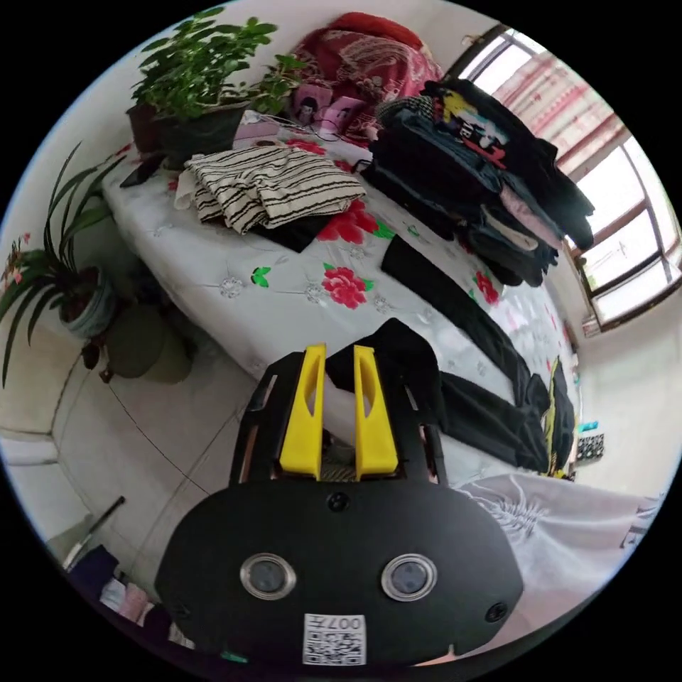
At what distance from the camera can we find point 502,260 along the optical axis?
1.495 feet

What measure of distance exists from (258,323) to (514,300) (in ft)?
2.624

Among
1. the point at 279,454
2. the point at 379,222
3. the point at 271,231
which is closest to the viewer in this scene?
the point at 279,454

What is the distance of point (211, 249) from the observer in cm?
20.7

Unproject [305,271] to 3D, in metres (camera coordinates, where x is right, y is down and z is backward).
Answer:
(-0.051, -0.098, -0.251)

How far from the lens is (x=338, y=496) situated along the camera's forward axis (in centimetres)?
4.8

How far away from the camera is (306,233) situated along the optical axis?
9.94 inches

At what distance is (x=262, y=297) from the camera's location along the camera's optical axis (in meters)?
0.218

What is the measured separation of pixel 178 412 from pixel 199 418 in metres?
0.093

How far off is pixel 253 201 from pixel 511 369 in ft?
1.952

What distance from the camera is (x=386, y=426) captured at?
2.88 inches

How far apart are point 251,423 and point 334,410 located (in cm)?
14.9

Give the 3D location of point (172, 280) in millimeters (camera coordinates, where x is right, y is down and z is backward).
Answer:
(-221, -85, -194)

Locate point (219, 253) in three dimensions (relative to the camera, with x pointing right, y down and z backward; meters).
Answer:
(-0.158, -0.118, -0.210)

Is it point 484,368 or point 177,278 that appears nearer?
point 177,278

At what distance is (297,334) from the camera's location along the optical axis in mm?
220

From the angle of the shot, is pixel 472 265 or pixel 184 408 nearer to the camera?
pixel 472 265

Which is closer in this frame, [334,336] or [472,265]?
[334,336]

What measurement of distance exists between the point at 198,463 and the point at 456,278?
1025mm

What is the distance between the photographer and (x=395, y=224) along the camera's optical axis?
0.368 meters

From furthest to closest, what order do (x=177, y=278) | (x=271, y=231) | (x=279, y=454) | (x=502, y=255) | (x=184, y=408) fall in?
(x=184, y=408) → (x=502, y=255) → (x=271, y=231) → (x=177, y=278) → (x=279, y=454)

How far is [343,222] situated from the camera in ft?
1.016

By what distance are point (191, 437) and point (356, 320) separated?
2.566 ft
